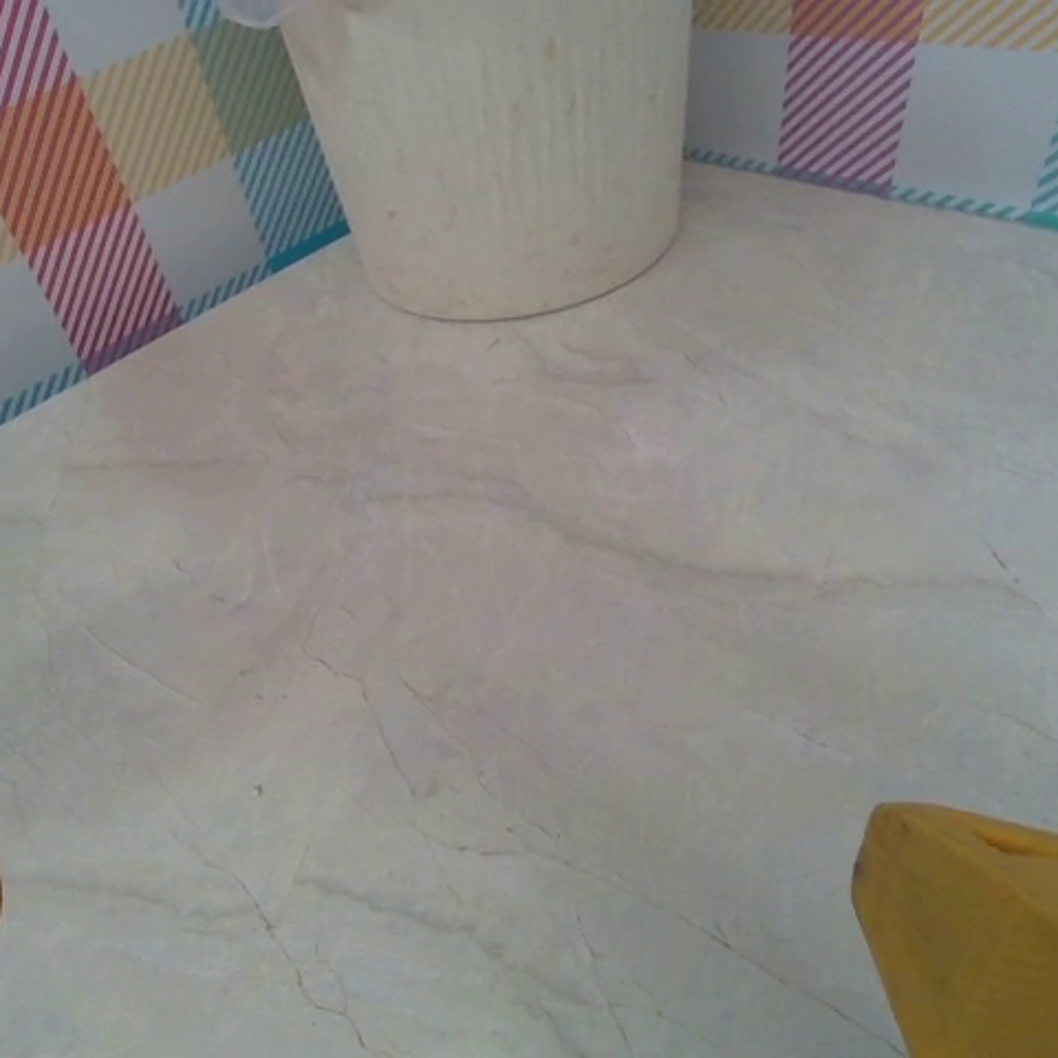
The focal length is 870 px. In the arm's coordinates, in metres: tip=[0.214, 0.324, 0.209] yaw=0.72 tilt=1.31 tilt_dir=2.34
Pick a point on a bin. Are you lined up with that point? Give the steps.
Bin: pixel (501, 155)
Where the gripper would land if lowered vertically: below the picture
Offset right in the picture ≈ 0.033 m
Offset up in the picture ≈ 0.437 m
Picture right, in the arm's axes = (cos(yaw), sin(yaw)) = (cos(0.72), sin(0.72)) = (0.752, 0.659)
Picture up, in the arm's axes = (-sin(yaw), cos(yaw)) = (-0.659, 0.752)
Move = offset right × picture right + offset up × picture up = 0.033 × (0.752, 0.659) + 0.437 × (-0.659, 0.752) = (-0.263, 0.350) m
Goal = tip + move = (0.214, 0.324) + (-0.263, 0.350) = (-0.049, 0.674) m
Distance to move = √((-0.263)² + 0.350²) = 0.438 m
Lined up (within 0.02 m)? 0.438 ≥ 0.02, so no
